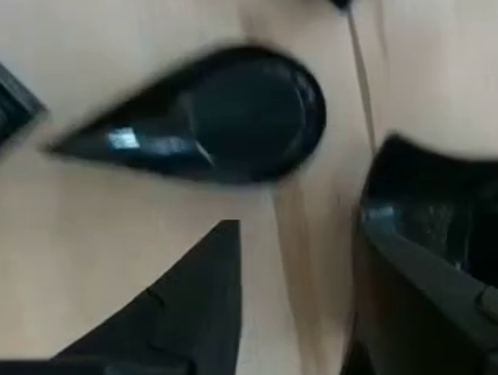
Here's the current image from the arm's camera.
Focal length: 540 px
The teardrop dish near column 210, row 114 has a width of 37 millimetres.
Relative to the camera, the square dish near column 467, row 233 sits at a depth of 193 millimetres.
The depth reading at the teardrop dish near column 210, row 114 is 176 millimetres.
